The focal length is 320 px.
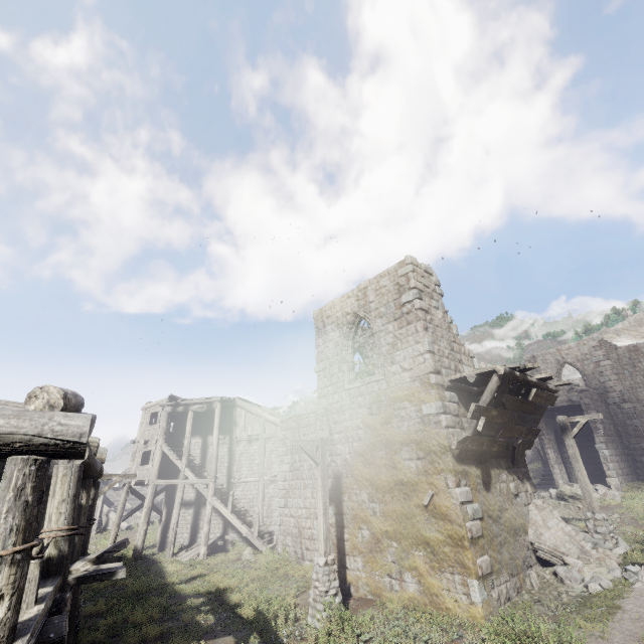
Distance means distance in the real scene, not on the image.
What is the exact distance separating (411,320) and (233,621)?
11870mm

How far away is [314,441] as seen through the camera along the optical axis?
37.9ft

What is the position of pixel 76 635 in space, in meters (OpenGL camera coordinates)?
(-7.48, -9.57, -9.83)

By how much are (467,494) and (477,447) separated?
4.80ft

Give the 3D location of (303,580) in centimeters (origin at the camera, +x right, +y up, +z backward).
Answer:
(-76, -1048, -1307)

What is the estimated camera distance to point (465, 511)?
9.14 m

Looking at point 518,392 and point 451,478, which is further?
point 518,392

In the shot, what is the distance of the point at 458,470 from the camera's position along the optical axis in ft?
31.7

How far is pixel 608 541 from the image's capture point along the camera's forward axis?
1150cm

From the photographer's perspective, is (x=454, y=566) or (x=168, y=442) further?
(x=168, y=442)

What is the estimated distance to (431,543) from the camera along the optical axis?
9.41 metres

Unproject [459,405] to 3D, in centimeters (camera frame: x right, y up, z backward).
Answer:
(475, -287, -1114)

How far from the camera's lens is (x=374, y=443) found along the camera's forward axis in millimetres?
11812

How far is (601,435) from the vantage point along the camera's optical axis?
2159 centimetres

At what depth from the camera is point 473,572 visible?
847 centimetres

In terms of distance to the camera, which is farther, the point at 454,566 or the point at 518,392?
the point at 518,392

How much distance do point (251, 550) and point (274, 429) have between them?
760cm

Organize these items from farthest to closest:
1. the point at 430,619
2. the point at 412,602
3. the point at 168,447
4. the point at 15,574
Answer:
the point at 168,447 > the point at 412,602 > the point at 430,619 > the point at 15,574

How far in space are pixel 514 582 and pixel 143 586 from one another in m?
14.8

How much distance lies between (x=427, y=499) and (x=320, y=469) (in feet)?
11.7

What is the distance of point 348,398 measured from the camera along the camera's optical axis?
1338 centimetres

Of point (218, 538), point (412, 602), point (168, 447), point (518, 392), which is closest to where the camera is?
point (412, 602)

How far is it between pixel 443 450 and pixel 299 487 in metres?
9.14
